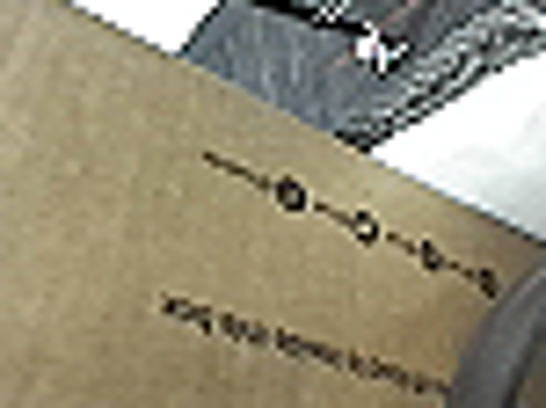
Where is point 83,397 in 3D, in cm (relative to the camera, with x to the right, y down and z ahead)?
(-4.0, 4.1, 14.1)

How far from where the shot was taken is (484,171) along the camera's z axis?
23.5cm

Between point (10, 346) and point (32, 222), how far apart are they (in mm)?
28

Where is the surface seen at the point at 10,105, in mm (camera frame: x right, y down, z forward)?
(-61, -23, 157)

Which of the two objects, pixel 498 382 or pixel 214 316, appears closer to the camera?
pixel 498 382

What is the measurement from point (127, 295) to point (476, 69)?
0.136 m

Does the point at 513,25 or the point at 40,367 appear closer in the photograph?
the point at 40,367

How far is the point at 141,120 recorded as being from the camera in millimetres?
173

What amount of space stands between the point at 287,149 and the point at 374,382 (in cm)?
7.2

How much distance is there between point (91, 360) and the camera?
144mm

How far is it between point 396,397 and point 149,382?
0.069 m

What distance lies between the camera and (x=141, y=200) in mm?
164

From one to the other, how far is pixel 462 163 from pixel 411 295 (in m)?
0.070

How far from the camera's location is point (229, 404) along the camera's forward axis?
0.505 ft

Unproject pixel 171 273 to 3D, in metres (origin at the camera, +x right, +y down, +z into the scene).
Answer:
(-0.024, 0.017, 0.160)

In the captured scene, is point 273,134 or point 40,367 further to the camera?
point 273,134

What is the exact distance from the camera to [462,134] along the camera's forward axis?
0.228 metres

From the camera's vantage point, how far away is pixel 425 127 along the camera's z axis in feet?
0.765

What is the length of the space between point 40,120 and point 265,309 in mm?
72

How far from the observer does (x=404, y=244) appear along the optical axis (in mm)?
197

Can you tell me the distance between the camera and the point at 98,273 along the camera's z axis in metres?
0.152
